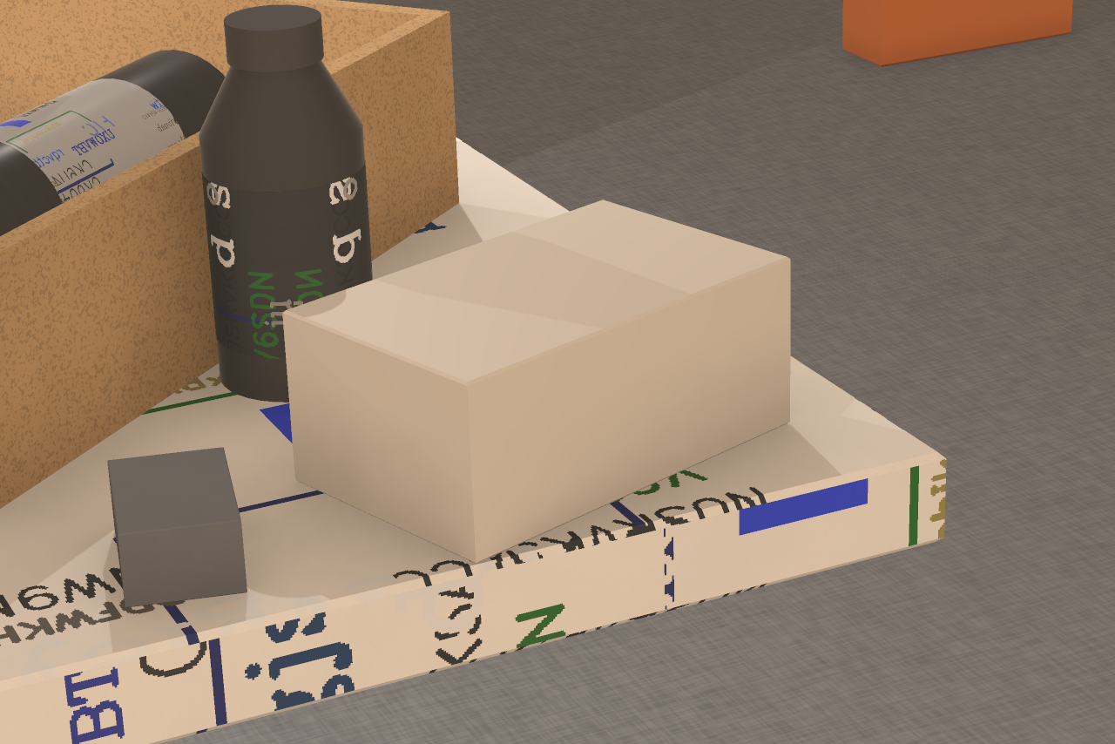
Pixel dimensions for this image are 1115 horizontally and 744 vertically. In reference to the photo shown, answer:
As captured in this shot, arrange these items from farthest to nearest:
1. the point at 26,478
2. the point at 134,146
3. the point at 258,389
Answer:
the point at 134,146
the point at 258,389
the point at 26,478

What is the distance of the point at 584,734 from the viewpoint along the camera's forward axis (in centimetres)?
191.3

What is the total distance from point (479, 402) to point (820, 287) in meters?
2.03

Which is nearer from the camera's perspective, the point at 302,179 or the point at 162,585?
the point at 162,585

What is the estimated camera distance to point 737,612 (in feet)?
6.82

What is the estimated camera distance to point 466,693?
77.71 inches

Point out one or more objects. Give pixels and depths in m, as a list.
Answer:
- block [177,527]: 0.709 m

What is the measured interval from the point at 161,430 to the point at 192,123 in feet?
0.57

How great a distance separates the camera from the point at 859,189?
9.832 ft

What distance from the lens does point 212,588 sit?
0.72 metres

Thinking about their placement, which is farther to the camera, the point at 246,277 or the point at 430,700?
the point at 430,700

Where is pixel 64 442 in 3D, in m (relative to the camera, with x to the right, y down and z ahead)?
(-0.149, 0.021, 0.799)

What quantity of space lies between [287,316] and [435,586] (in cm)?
9.4

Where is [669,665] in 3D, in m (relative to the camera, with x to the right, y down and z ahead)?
(0.084, 0.221, 2.003)

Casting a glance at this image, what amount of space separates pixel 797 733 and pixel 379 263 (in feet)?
3.36

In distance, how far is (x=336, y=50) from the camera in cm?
100.1

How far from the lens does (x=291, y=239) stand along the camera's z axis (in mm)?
819

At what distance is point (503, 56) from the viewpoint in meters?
3.54
